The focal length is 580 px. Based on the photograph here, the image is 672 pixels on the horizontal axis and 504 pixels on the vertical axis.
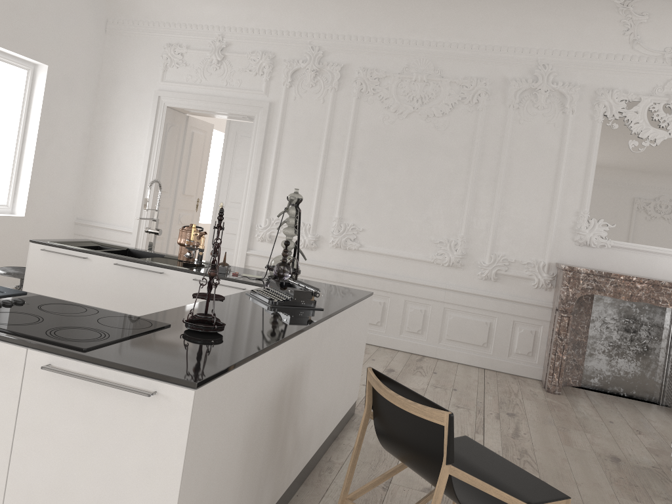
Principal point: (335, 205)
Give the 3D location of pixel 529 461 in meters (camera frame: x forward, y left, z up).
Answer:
(3.80, -1.27, -1.67)

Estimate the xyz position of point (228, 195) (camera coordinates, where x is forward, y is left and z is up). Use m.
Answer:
(7.67, 1.42, 0.13)

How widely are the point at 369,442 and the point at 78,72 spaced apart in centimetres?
583

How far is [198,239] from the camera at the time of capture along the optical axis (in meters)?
4.37

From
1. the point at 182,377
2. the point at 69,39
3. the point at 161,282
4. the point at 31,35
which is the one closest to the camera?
the point at 182,377

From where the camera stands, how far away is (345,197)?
6.68 metres

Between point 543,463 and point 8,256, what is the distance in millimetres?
5872

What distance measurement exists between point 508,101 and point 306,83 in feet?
7.58

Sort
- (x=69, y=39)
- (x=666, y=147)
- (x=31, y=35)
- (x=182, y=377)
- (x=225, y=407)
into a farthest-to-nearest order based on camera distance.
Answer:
1. (x=69, y=39)
2. (x=31, y=35)
3. (x=666, y=147)
4. (x=225, y=407)
5. (x=182, y=377)

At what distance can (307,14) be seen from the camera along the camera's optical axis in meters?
6.79

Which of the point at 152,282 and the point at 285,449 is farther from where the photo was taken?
the point at 152,282

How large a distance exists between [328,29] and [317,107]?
3.02 feet

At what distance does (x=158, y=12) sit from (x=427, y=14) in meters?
3.41

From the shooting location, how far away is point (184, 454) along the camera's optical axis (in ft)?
5.37

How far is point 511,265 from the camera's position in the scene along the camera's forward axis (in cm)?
618

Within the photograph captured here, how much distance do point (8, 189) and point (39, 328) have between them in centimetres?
551

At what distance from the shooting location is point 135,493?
5.47ft

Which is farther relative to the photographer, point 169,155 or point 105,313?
point 169,155

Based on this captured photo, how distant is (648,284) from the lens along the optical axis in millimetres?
5425

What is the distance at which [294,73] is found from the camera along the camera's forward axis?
22.7ft

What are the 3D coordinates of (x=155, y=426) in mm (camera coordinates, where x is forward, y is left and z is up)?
(1663, 518, -634)

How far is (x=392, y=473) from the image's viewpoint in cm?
266

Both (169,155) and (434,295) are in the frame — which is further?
(169,155)
